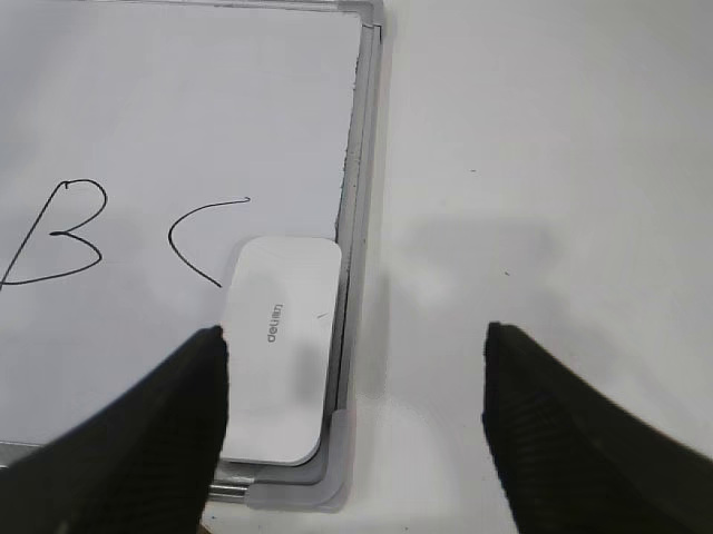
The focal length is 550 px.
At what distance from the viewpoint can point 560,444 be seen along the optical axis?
8.0 centimetres

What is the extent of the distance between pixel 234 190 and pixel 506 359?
0.325 meters

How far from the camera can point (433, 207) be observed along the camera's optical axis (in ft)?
1.334

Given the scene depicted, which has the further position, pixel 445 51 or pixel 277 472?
pixel 445 51

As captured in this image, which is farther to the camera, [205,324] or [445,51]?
[445,51]

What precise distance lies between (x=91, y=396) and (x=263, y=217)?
153 millimetres

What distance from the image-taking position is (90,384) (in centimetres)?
31.4

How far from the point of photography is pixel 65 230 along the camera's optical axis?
377 millimetres

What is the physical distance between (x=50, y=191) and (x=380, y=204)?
238 millimetres

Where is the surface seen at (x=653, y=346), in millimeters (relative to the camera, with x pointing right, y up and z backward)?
(183, -62, -343)

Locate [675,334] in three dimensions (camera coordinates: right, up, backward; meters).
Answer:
(0.200, -0.055, -0.348)

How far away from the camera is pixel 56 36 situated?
1.656 feet

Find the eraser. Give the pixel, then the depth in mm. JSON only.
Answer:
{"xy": [281, 346], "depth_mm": 291}

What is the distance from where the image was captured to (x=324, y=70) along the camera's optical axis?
47.9 cm

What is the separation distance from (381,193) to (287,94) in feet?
0.412

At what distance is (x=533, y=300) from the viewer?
0.361 meters

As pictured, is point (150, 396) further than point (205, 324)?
No

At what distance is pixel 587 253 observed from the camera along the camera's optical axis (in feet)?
1.260
